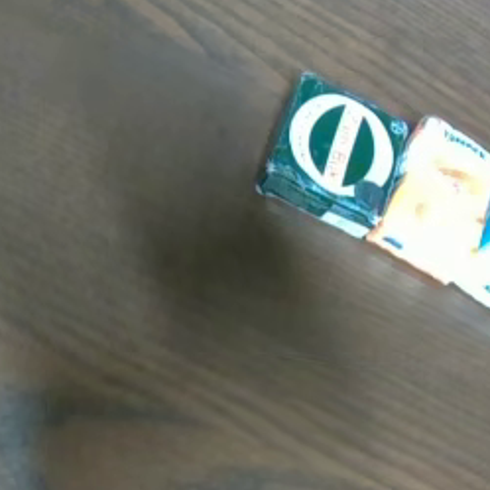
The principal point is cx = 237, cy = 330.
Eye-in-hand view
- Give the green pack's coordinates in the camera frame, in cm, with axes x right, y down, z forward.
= (4.6, -8.2, 31.0)
